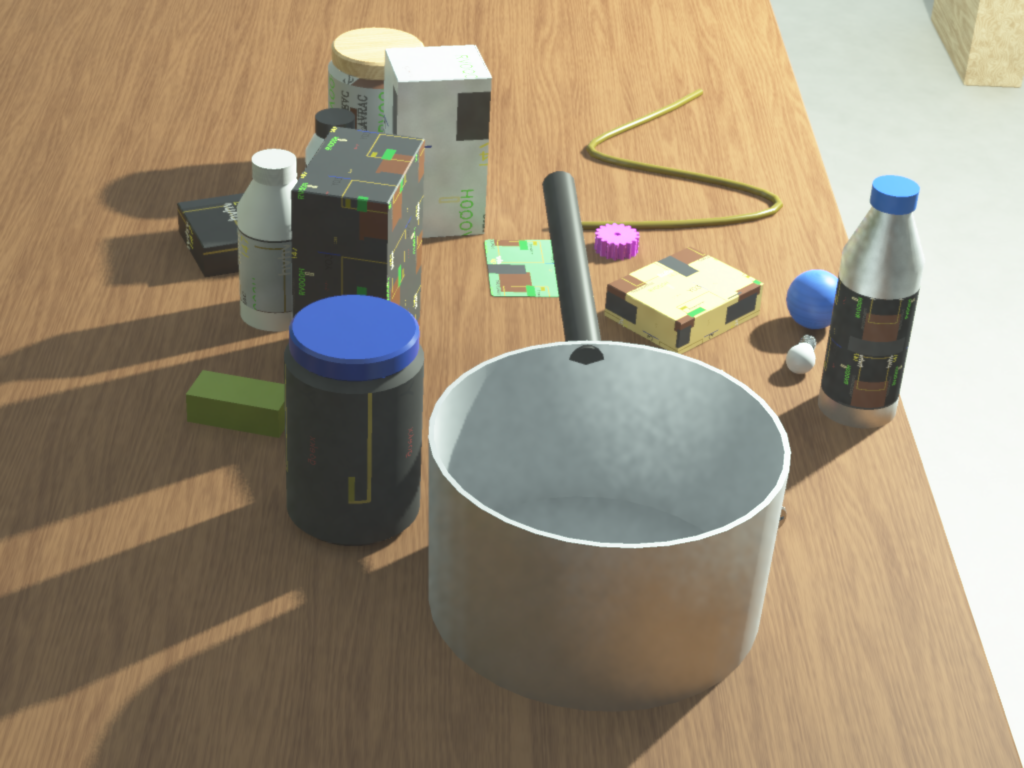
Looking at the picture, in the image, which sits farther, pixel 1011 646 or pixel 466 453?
pixel 1011 646

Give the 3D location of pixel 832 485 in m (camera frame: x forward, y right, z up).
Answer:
(1.218, 0.206, -0.065)

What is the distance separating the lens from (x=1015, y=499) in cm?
268.2

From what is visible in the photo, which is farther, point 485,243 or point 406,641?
point 485,243

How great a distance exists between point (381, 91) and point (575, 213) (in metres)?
0.31

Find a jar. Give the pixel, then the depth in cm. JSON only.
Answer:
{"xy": [353, 419], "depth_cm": 108.4}

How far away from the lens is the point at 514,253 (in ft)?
4.76

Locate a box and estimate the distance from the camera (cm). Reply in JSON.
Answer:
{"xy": [449, 126], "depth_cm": 141.9}

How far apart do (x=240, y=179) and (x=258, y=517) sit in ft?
1.49

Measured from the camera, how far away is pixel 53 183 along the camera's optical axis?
1513 millimetres

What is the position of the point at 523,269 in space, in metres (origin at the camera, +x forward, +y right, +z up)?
(1.432, 0.009, 0.086)

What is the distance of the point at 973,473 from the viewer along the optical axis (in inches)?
107.49

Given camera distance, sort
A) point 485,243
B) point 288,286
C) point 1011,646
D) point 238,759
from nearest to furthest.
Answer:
point 238,759 → point 288,286 → point 485,243 → point 1011,646

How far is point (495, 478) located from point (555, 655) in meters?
0.17

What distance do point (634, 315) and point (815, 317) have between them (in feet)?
0.43

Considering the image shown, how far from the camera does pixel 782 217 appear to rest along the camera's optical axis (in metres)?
1.53

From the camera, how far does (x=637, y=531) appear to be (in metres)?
1.16

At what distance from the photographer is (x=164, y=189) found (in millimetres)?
1514

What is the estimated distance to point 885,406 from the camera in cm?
127.0
